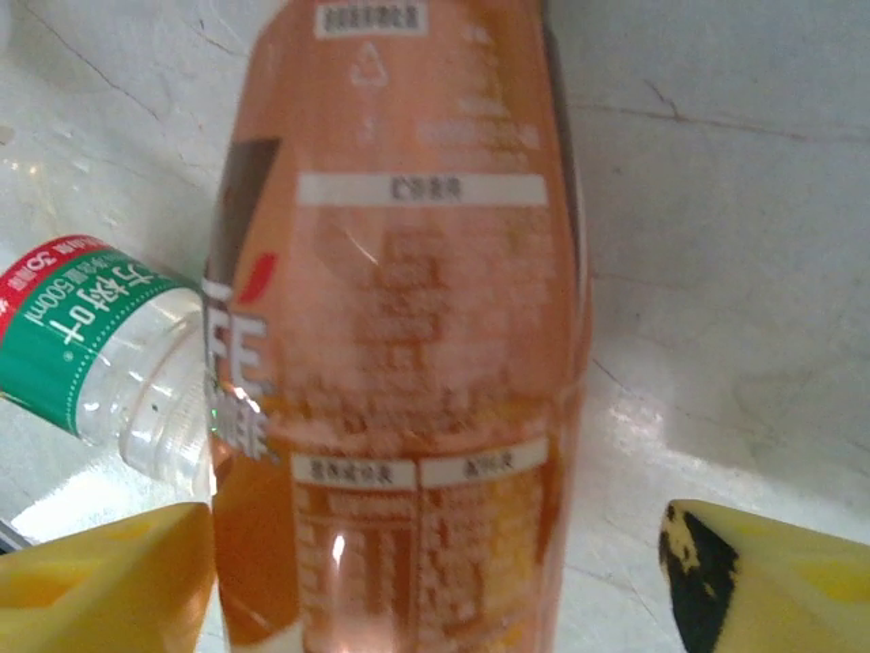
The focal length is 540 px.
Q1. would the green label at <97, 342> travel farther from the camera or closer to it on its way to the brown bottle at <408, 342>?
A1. closer

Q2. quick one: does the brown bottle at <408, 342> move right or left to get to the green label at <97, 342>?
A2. left

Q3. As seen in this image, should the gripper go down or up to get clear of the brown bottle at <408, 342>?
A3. down

